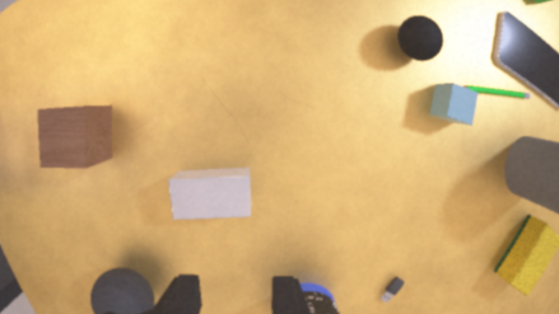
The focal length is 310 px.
jaw tips to the cube @ (x=453, y=103) forward along the approach axis: 0.148 m
delta to the ball @ (x=121, y=293) (gripper frame): 0.119 m to the left; 0.088 m down; 0.123 m forward
fingertip proximity the mug @ (x=549, y=173) or the USB stick @ (x=392, y=289): the USB stick
TCP correction for the ball @ (x=420, y=38): 0.138 m to the right; 0.131 m up
the box @ (x=210, y=193) sideways distance from gripper: 0.032 m to the left
the cube @ (x=453, y=103) lateral offset from jaws: 0.178 m to the right
three-part end effector move to the cube @ (x=74, y=136): 0.143 m to the left; 0.052 m up; 0.124 m forward
required end effector move to reach the pencil @ (x=498, y=92): 0.258 m to the right; 0.102 m up; 0.174 m forward
